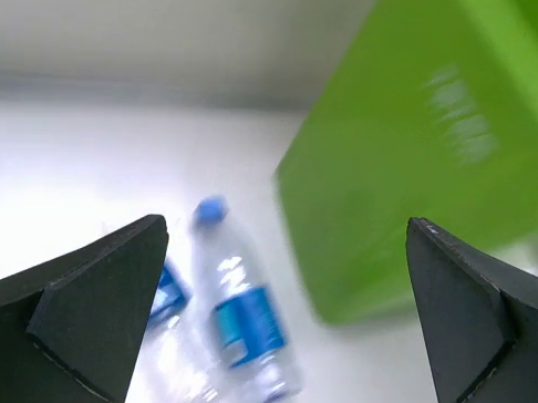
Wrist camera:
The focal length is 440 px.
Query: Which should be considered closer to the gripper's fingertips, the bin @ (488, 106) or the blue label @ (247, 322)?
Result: the bin
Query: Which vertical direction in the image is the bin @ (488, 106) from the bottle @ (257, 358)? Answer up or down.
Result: up
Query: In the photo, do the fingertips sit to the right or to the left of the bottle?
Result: right
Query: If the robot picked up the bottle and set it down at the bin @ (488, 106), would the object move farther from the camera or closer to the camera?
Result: closer
